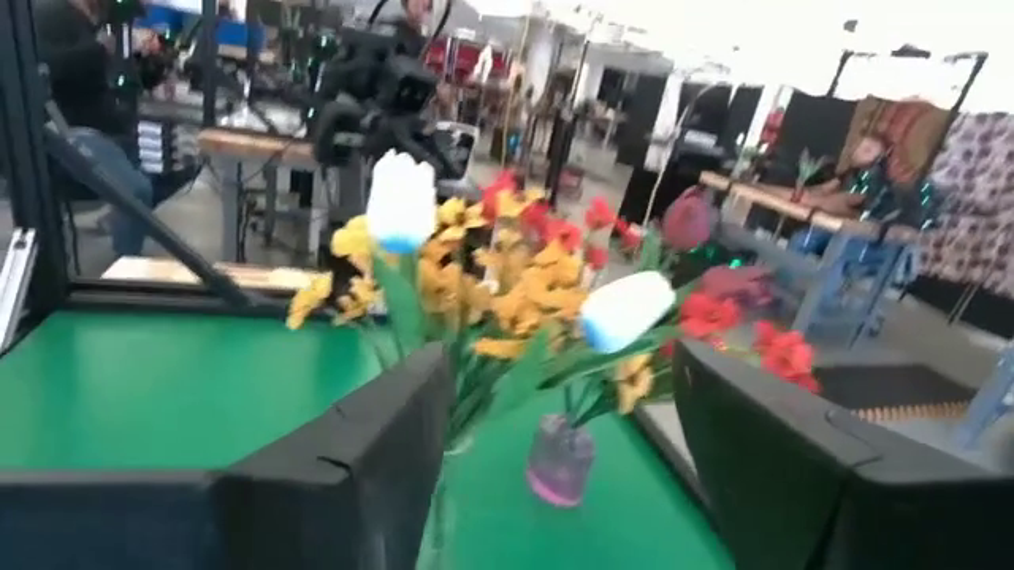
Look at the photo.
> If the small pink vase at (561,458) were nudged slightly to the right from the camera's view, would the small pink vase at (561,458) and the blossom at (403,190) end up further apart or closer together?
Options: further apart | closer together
further apart
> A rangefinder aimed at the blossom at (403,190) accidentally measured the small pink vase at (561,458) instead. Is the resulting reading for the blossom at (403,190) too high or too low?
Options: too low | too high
too high
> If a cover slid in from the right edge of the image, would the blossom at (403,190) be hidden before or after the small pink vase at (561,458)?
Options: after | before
after
